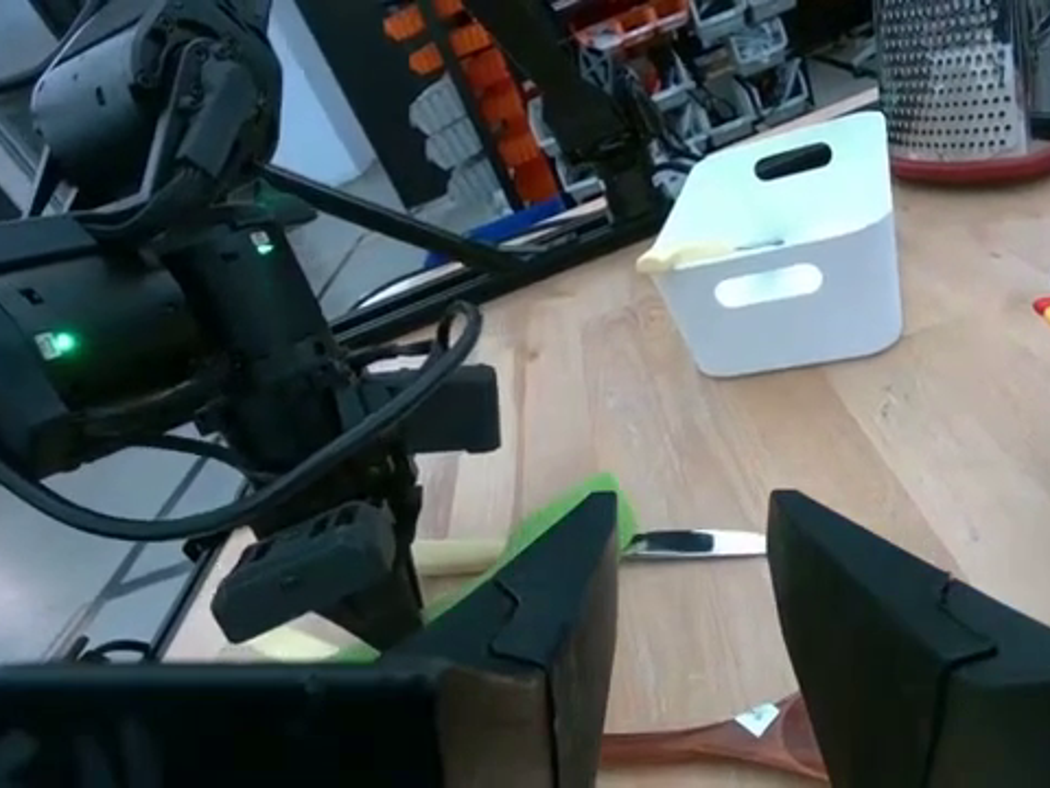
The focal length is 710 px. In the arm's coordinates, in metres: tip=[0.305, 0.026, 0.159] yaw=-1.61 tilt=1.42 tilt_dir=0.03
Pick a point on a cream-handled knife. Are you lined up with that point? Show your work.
Cream-handled knife: at (447, 557)
Spot straight below the gripper: below the picture
Error right in the picture ≈ -0.175 m
Error up in the picture ≈ 0.204 m
Picture right, in the arm's axes = (cos(yaw), sin(yaw)) = (cos(-1.61), sin(-1.61)) = (-0.039, -0.999)
Picture up, in the arm's axes = (-sin(yaw), cos(yaw)) = (0.999, -0.039)
Move = error right × picture right + error up × picture up = -0.175 × (-0.039, -0.999) + 0.204 × (0.999, -0.039) = (0.211, 0.167) m
New position = tip + move = (0.305, 0.026) + (0.211, 0.167) = (0.516, 0.193) m
Length of the move = √(0.211² + 0.167²) = 0.269 m
Lined up (within 0.02 m)? 0.269 ≥ 0.02, so no
